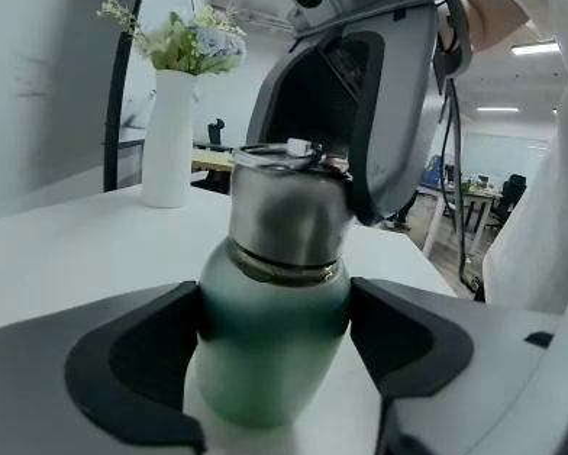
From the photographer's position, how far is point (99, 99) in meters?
0.691

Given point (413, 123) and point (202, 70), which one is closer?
point (413, 123)

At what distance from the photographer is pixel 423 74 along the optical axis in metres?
0.057

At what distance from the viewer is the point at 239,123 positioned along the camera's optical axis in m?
3.961

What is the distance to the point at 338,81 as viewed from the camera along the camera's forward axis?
0.119 meters

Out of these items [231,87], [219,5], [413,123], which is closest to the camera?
[413,123]

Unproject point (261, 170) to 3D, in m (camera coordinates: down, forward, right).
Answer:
(-0.021, 0.077, -0.008)

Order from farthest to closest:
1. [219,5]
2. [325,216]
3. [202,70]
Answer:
1. [219,5]
2. [202,70]
3. [325,216]

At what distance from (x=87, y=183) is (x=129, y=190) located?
73.6 cm

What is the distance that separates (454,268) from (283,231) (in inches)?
104.38

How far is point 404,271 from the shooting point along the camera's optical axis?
0.324 meters

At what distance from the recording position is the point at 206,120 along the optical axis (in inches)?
148.72

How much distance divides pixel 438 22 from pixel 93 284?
303mm

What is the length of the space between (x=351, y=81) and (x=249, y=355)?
0.541 feet

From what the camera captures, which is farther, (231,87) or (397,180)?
(231,87)

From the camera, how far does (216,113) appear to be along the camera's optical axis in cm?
377.2

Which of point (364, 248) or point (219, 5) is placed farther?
point (219, 5)

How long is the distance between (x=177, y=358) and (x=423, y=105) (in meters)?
0.142

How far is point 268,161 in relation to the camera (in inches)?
3.04

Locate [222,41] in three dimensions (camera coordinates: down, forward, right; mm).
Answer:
(-270, 239, -91)

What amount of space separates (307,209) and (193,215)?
32.5 centimetres

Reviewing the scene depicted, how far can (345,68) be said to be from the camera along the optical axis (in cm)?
11.1

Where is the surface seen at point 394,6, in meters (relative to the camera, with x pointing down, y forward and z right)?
(-0.096, 0.061, 0.053)
